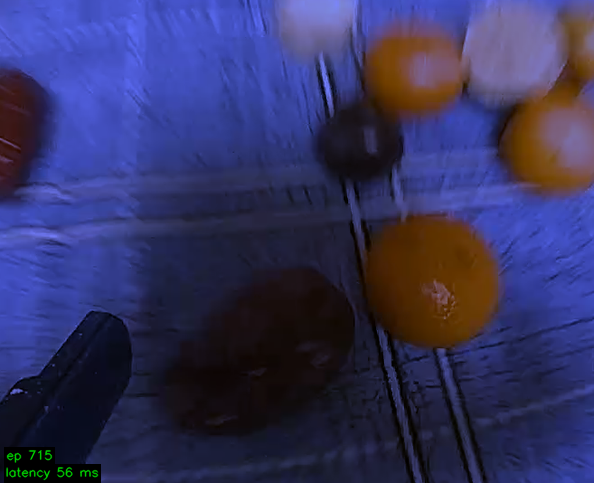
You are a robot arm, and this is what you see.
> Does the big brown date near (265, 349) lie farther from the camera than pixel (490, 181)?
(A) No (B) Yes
(A) No
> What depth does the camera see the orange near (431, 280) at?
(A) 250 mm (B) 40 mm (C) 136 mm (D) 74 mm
(C) 136 mm
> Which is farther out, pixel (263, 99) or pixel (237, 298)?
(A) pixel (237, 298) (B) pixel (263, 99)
(B) pixel (263, 99)
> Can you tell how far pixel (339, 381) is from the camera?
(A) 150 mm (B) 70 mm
(A) 150 mm
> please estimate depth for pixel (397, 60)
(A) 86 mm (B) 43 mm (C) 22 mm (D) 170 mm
(D) 170 mm
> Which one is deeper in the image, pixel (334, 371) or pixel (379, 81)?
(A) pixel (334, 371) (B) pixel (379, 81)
(B) pixel (379, 81)
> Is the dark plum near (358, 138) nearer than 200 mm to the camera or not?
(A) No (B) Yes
(B) Yes
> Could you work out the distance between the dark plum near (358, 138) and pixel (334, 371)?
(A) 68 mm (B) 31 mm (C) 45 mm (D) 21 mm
(A) 68 mm
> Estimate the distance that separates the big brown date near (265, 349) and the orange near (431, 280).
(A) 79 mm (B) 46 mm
(B) 46 mm
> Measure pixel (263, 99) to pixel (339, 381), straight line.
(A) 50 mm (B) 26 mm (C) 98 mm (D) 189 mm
(C) 98 mm
